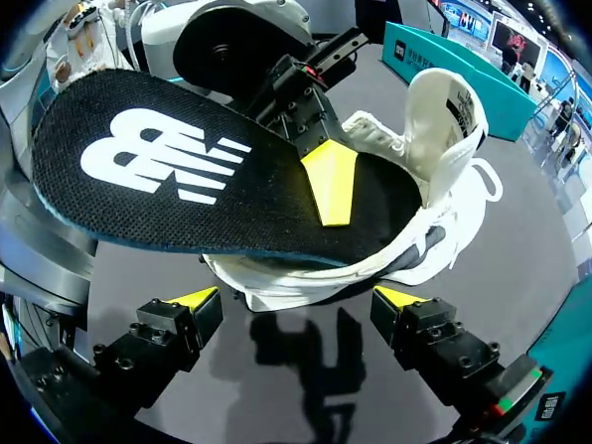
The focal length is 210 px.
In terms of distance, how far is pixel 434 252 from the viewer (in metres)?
0.17

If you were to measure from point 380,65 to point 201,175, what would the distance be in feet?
2.10

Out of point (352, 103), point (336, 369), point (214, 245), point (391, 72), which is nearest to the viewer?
point (214, 245)

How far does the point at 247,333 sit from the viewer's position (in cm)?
16.9

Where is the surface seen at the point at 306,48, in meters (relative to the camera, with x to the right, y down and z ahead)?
(0.007, -0.115, 0.104)

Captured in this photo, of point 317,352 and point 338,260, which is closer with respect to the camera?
point 338,260

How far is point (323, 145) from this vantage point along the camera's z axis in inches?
3.58

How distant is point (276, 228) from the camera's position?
0.07m

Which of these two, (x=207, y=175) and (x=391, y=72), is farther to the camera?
(x=391, y=72)

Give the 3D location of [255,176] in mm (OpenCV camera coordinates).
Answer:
(-15, -17, 75)

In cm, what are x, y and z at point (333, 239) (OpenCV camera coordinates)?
(1.7, 0.8, 9.6)

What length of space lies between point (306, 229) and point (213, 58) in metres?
0.12

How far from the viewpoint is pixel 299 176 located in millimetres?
93

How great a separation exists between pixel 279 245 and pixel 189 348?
0.189 feet

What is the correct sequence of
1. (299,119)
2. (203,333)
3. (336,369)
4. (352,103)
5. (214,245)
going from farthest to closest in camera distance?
(352,103), (336,369), (299,119), (203,333), (214,245)

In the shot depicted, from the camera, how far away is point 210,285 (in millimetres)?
192

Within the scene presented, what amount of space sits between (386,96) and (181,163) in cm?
43.3

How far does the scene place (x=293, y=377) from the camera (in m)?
0.15

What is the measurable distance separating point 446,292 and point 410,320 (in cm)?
15.3

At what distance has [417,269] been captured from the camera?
0.544 ft

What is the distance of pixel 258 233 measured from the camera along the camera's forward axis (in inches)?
2.73

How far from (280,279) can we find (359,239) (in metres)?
0.05

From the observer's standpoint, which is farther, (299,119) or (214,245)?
(299,119)
